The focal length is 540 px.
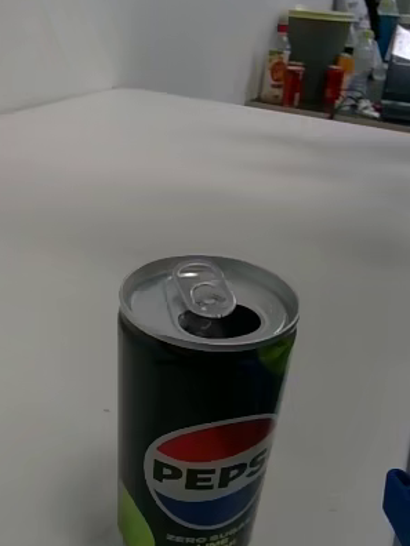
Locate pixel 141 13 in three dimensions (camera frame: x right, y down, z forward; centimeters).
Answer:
(-11.7, -47.3, 104.8)

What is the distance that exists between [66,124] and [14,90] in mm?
114

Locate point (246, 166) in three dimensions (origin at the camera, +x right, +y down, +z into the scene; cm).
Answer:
(4.7, -12.2, 64.9)

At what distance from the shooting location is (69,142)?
68.7 cm

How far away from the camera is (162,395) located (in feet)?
0.48

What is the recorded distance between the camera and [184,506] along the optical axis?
16.2 centimetres

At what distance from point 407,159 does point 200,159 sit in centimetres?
28.2

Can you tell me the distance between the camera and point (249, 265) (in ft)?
0.57

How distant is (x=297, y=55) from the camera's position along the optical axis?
5.542 feet

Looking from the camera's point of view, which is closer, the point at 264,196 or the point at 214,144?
the point at 264,196

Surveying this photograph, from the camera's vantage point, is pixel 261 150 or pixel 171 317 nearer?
pixel 171 317

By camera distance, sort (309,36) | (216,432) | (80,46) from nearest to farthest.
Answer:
(216,432)
(80,46)
(309,36)

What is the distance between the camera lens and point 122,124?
2.580 ft

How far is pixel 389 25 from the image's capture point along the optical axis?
248.9 cm

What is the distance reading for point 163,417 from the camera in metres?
0.15

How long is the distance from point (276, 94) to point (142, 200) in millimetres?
1259

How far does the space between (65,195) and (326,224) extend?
0.807 feet

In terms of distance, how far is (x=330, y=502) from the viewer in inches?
8.62

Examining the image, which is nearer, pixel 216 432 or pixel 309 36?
pixel 216 432

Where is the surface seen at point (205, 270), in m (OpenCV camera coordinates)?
(0.000, 0.000, 0.168)

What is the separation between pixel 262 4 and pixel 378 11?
1239 mm

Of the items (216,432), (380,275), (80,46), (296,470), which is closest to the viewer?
(216,432)

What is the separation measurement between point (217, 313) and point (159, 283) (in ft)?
0.08
